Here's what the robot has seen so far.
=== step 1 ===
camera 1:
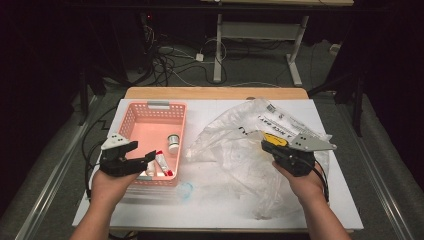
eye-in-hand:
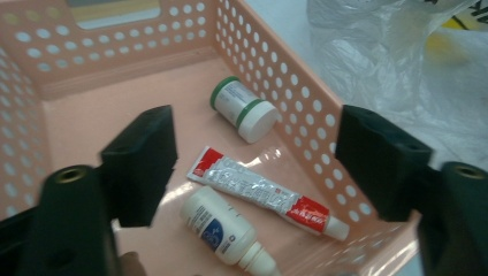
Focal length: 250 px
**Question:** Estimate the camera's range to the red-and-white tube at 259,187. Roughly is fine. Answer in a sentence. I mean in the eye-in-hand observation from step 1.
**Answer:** The red-and-white tube at 259,187 sits about 20 centimetres away.

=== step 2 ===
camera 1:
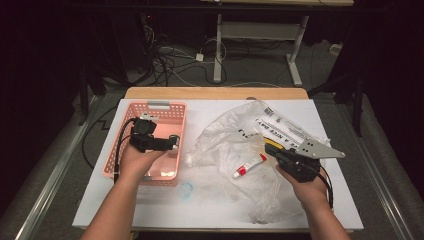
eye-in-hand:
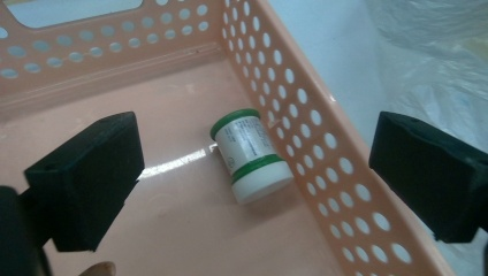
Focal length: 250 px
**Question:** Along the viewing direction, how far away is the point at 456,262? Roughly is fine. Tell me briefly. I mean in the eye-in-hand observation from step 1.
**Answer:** Looks like 5 centimetres.

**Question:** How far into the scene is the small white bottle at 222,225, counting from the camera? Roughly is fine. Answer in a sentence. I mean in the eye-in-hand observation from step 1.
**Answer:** The small white bottle at 222,225 sits about 16 centimetres away.

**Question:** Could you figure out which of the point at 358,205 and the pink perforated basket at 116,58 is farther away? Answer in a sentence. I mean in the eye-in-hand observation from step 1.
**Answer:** I think the pink perforated basket at 116,58.

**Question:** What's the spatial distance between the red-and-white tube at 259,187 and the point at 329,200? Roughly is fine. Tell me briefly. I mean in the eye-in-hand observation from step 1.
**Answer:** Just about 6 centimetres.

